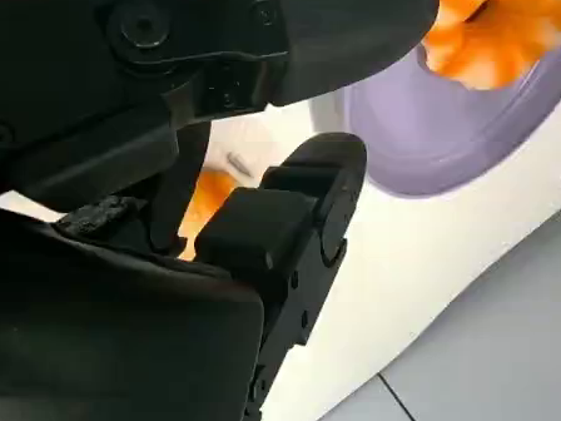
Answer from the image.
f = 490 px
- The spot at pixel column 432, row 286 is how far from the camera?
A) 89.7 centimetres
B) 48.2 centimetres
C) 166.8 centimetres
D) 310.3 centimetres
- B
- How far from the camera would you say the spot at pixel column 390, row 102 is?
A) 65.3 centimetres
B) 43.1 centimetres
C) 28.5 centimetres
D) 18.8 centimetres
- C
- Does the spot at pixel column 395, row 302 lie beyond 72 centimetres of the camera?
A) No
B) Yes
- A
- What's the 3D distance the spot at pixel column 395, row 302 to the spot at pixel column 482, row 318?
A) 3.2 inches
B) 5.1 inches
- B
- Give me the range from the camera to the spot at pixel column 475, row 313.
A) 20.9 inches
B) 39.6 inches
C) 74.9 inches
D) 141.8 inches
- A
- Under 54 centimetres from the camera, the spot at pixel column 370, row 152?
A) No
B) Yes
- B
